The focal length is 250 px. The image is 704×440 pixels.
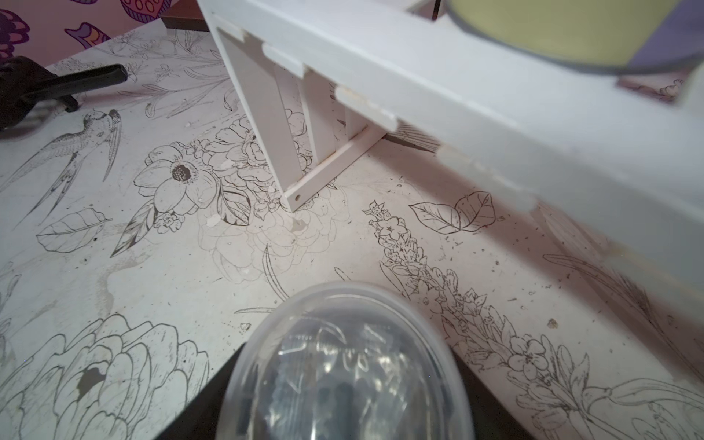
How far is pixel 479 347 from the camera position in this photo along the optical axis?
0.149m

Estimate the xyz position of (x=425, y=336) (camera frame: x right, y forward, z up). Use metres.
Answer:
(0.025, 0.077, -0.035)

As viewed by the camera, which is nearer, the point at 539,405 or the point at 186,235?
the point at 539,405

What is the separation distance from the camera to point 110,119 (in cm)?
28.0

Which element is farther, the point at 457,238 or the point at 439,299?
the point at 457,238

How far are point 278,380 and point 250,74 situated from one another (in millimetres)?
117

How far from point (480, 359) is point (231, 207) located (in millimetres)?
206

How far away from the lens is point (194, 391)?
0.478 ft

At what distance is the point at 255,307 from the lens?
16.8 centimetres

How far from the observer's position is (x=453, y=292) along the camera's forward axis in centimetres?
16.5

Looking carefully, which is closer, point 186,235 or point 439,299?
point 439,299

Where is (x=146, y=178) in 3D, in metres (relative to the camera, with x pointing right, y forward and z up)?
(-0.187, 0.232, 0.033)

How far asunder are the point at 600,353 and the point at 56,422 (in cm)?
31.7

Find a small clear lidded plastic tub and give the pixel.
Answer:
(343, 366)

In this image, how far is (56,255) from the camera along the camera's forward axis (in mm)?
197

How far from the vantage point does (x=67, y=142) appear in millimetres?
264

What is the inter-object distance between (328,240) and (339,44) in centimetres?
14.5

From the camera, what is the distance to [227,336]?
0.160 m
